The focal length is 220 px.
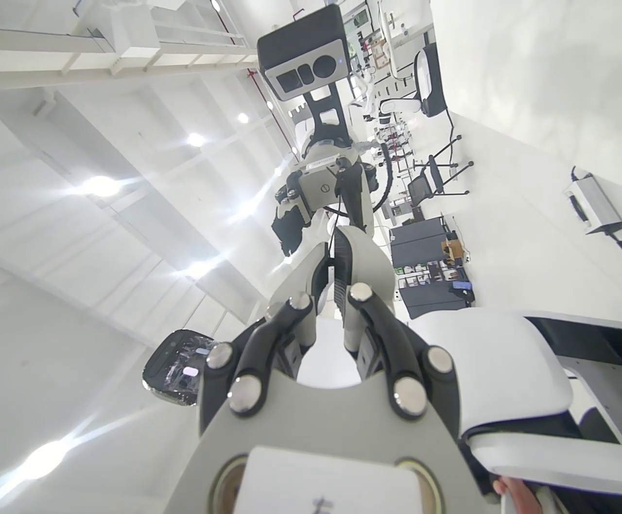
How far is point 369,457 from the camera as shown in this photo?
5.3 centimetres

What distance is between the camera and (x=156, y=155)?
3827mm

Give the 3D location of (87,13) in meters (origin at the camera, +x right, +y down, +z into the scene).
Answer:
(-3.136, -2.928, 2.735)

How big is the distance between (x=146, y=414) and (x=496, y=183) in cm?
506.1

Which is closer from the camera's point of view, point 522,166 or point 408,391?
point 408,391

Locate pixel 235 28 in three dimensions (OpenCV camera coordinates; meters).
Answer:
(-2.581, -5.783, 5.926)

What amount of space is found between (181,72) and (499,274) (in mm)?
6825

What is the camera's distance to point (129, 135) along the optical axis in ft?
11.60

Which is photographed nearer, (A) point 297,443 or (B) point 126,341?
(A) point 297,443

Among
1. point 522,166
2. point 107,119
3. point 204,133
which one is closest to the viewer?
point 522,166

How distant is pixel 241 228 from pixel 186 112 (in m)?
2.73

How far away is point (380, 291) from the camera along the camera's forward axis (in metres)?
0.10

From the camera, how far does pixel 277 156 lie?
7007mm

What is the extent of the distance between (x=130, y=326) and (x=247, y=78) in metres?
6.94

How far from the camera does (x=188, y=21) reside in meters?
4.80

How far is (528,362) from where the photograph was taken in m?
0.32

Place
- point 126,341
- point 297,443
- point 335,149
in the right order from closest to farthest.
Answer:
1. point 297,443
2. point 335,149
3. point 126,341

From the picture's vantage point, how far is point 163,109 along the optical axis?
4279 mm

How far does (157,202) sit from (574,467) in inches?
183.80

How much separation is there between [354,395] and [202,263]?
4628 mm

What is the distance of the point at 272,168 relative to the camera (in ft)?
22.08

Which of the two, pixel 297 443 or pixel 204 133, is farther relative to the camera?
pixel 204 133

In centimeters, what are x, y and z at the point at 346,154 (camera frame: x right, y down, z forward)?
(1.9, -9.7, 24.6)
